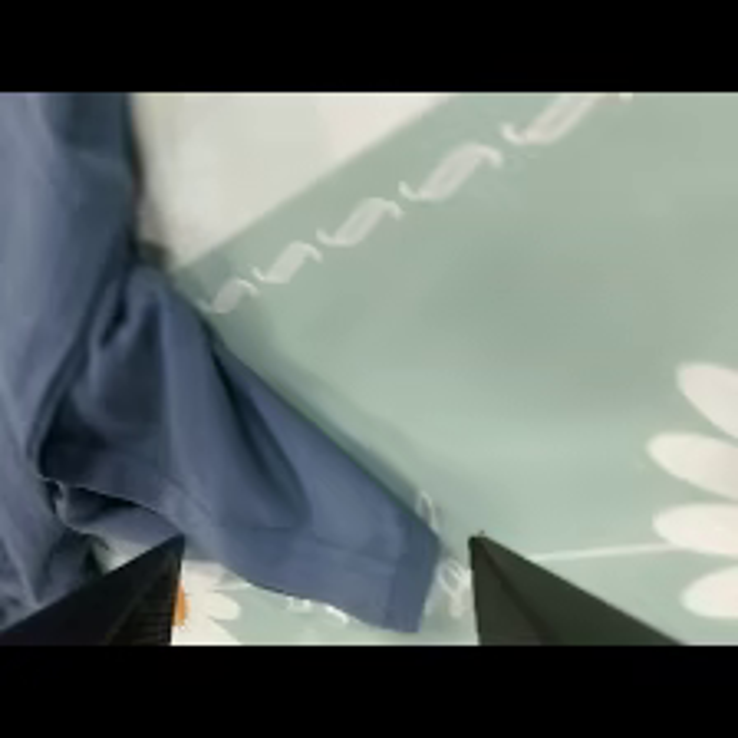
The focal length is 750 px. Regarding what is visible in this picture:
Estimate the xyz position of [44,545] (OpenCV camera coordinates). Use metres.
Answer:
(-0.144, 0.071, 0.396)

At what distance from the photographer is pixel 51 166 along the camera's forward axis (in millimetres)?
299

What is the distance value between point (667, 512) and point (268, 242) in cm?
15.9

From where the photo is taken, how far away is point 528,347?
0.217 m

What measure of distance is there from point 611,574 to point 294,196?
0.519 feet

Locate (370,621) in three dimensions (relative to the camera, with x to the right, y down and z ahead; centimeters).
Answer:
(1.9, 7.9, 28.2)

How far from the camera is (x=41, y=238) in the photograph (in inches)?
12.23

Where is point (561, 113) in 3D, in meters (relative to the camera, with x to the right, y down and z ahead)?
(0.061, -0.075, 0.192)

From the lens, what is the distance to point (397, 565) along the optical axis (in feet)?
0.887

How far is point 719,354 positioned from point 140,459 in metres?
0.239

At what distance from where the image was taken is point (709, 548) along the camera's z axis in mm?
198

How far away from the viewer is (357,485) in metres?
0.274

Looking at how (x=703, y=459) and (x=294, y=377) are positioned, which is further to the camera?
(x=294, y=377)

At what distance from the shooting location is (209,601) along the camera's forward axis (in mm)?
371

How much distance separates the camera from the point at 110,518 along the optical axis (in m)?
0.367

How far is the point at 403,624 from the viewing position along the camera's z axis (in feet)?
0.899

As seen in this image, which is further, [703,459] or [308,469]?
[308,469]

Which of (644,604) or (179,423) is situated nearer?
(644,604)

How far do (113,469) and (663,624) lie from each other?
0.233m

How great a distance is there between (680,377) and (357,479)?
0.118 metres

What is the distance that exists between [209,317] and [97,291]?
0.167ft
